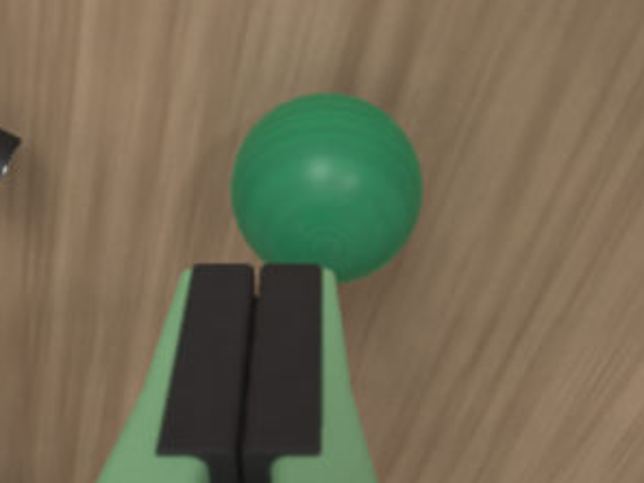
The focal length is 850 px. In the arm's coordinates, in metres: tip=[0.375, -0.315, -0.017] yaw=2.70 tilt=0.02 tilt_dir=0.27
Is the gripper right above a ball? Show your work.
Ball: at (327, 186)
Spot straight below the gripper: (274, 173)
Error right in the image ≈ 0.010 m
Error up in the image ≈ -0.001 m
Image right, in the arm's axes = (cos(yaw), sin(yaw)) = (cos(2.70), sin(2.70)) = (-0.904, 0.427)
Image up, in the arm's axes = (-sin(yaw), cos(yaw)) = (-0.427, -0.904)
Move = error right × image right + error up × image up = 0.010 × (-0.904, 0.427) + (-0.001) × (-0.427, -0.904) = (-0.009, 0.005) m
Target = tip + move = (0.375, -0.315) + (-0.009, 0.005) = (0.366, -0.310) m
Length of the move = √((-0.009)² + 0.005²) = 0.010 m
Lined up (within 0.02 m)? 0.010 < 0.02, so yes
